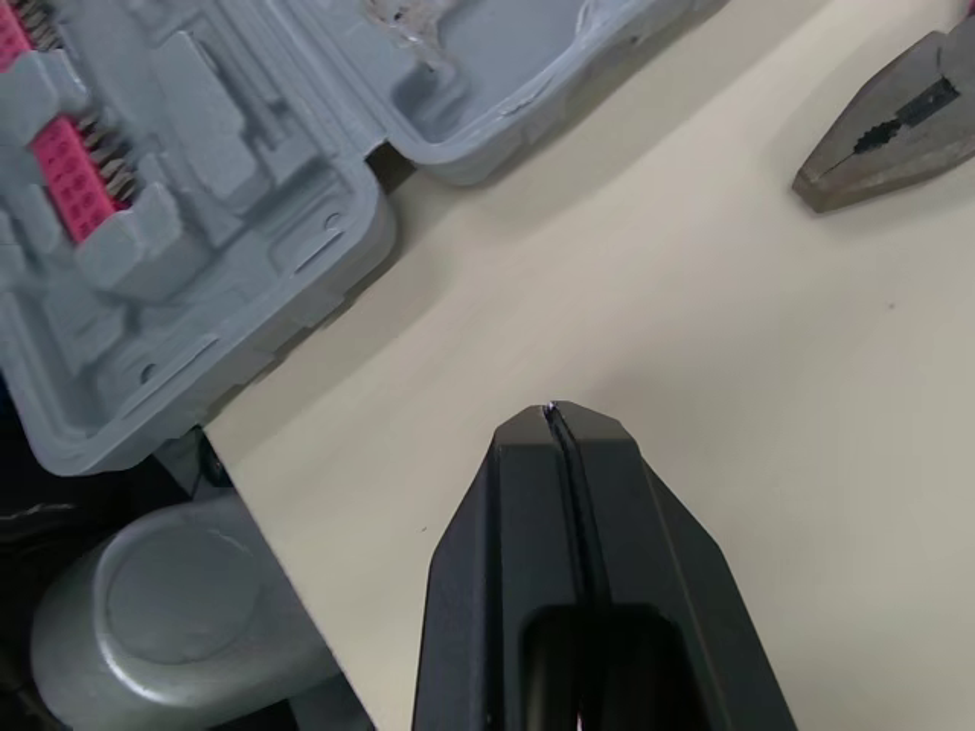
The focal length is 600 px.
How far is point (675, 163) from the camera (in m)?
0.15
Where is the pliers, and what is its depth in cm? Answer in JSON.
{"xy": [905, 130], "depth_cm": 12.9}
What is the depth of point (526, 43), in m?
0.16
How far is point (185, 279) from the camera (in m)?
0.17
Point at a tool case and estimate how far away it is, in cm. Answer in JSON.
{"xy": [194, 209], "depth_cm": 17.6}
